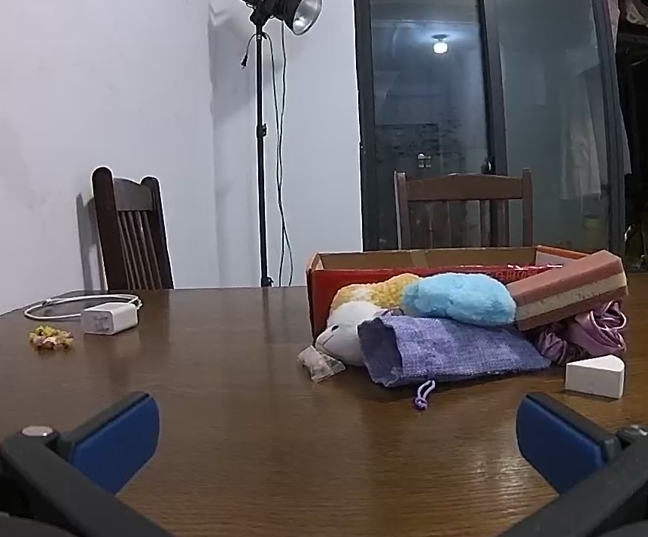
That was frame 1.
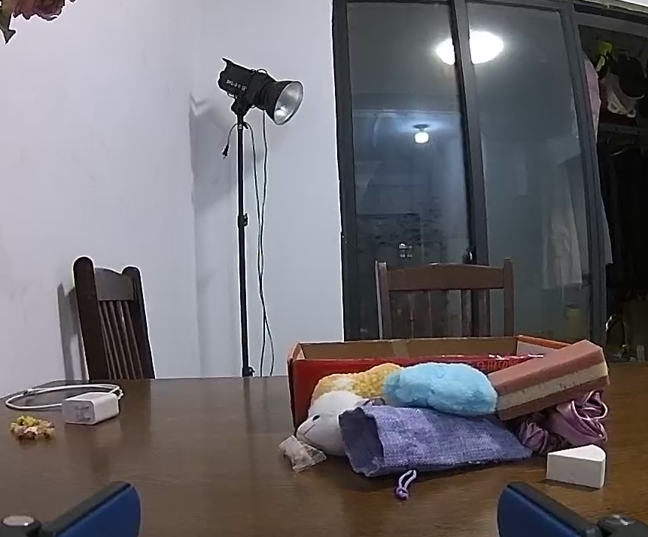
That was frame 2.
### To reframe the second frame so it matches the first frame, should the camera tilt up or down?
down

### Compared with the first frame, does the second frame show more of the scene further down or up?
up

